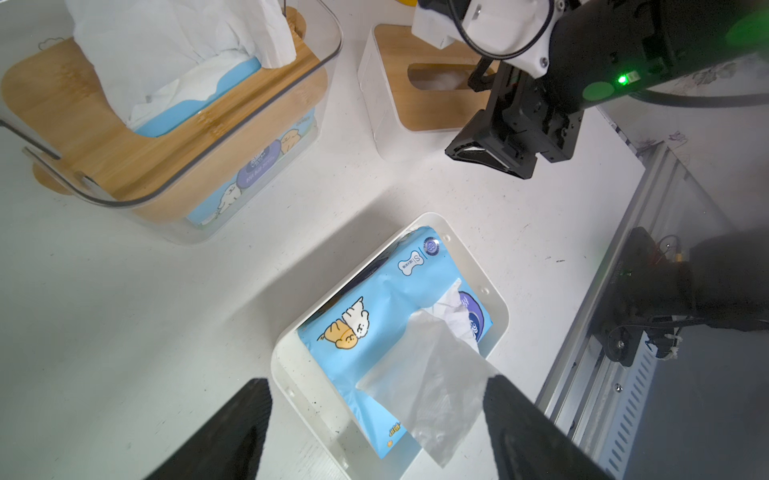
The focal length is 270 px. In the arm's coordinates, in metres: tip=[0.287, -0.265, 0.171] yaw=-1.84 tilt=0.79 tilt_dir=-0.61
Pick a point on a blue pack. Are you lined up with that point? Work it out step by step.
Blue pack: pixel (356, 327)
Where the gripper would land, going straight down: (334, 353)
Offset right in the image ≈ 0.014 m
Offset up in the image ≈ 0.016 m
Image right, in the arm's axes = (cos(yaw), sin(yaw)) = (cos(-1.84), sin(-1.84)) = (-0.266, -0.964)
Image up, in the arm's axes = (-sin(yaw), cos(yaw)) = (0.964, -0.266)
Move = offset right × image right + offset up × image up = 0.014 × (-0.266, -0.964) + 0.016 × (0.964, -0.266) = (0.012, -0.018) m
New position = tip + move = (0.287, -0.265) + (0.012, -0.018) = (0.299, -0.283) m
Length of the move = √(0.012² + (-0.018)²) = 0.022 m
Lined up (within 0.02 m)? 0.022 ≥ 0.02, so no
